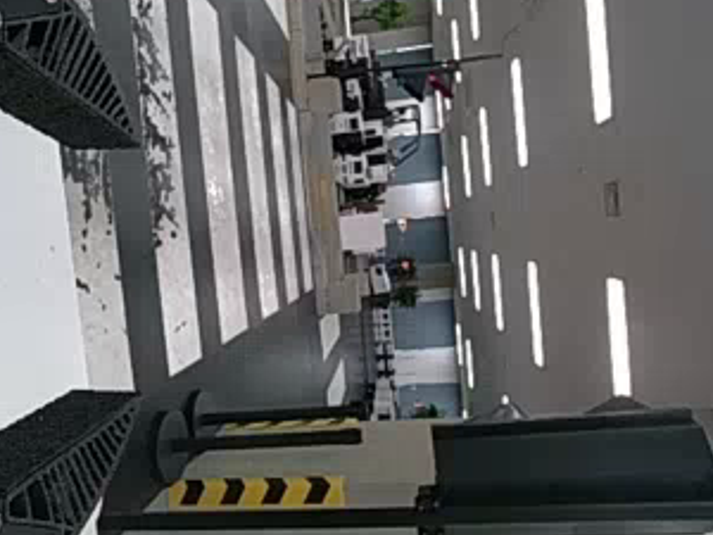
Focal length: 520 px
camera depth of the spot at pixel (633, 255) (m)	3.62
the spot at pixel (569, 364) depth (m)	5.25
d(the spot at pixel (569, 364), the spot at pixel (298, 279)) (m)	2.87
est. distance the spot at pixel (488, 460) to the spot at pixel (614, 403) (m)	0.50
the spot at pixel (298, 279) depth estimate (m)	5.56
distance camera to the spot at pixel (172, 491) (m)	2.25
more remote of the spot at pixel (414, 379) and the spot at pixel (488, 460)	spot at pixel (414, 379)
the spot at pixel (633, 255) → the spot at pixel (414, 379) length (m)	11.84
